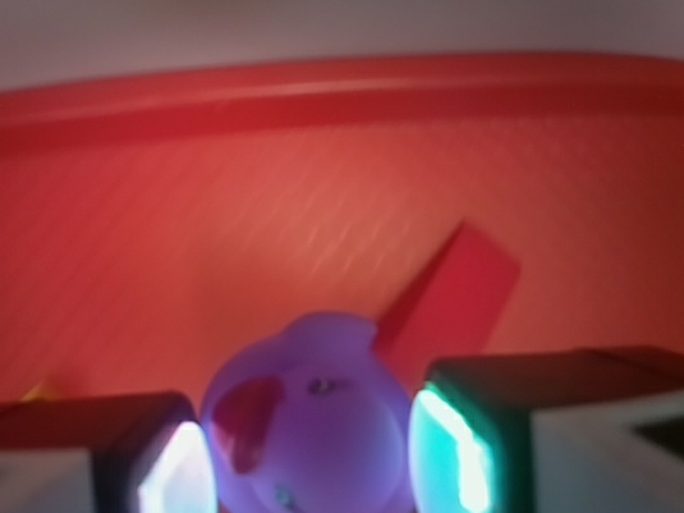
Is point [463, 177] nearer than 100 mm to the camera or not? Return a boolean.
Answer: false
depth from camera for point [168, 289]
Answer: 154 mm
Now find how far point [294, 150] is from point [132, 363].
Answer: 102 mm
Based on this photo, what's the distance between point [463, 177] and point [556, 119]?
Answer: 45 mm
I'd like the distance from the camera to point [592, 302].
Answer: 177 mm
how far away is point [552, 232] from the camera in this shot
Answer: 173 mm
